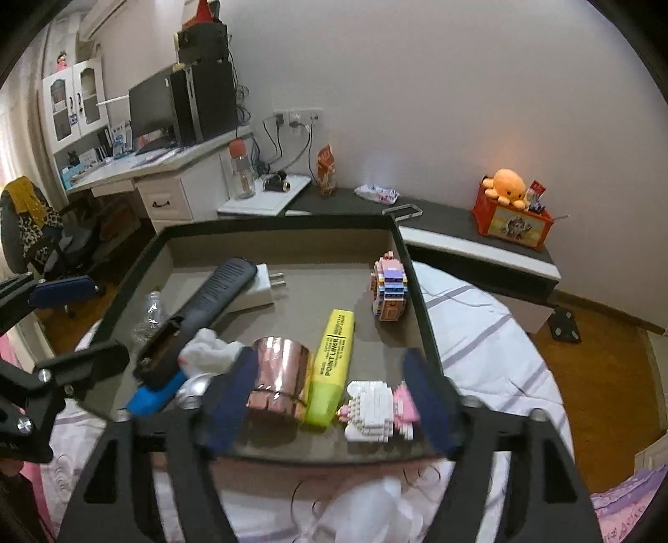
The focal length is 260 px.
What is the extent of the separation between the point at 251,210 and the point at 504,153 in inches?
41.88

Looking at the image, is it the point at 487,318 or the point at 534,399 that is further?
the point at 487,318

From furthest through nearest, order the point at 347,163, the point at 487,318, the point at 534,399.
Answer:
the point at 347,163
the point at 487,318
the point at 534,399

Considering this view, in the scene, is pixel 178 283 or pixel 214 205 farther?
pixel 214 205

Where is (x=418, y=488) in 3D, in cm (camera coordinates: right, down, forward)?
(5.9, 13.5, 12.4)

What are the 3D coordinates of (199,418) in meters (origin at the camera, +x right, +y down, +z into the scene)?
(-0.041, 0.042, 0.066)

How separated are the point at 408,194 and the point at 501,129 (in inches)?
20.79

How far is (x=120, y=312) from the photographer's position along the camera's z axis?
187 millimetres

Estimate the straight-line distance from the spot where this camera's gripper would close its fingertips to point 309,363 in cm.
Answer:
4.5

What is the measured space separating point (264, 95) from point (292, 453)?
1.26 m

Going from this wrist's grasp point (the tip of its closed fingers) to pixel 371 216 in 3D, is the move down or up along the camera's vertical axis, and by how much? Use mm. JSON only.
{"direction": "up", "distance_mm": 108}

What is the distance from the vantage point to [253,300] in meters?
0.23

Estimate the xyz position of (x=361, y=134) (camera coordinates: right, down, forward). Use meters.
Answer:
(0.132, -0.631, 0.937)

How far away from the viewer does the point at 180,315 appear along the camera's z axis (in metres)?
0.19

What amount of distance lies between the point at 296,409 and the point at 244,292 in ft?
0.40

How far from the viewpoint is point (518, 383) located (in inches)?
6.64

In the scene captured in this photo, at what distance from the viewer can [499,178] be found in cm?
73.3

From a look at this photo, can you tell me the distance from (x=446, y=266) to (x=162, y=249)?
83.9cm

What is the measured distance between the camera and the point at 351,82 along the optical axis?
0.78 meters

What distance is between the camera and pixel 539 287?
774mm

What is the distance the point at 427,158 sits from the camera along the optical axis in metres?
0.92

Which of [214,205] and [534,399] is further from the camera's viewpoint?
[214,205]

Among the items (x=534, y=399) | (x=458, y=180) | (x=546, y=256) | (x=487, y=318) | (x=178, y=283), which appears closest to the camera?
(x=534, y=399)

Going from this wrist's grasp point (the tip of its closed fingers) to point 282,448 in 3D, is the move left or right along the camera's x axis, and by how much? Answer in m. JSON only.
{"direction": "left", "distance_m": 0.034}

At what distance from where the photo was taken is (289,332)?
22.1 cm

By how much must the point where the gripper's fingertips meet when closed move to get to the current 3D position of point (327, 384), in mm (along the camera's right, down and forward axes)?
(-3, 31, 39)

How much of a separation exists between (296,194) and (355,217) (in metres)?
0.84
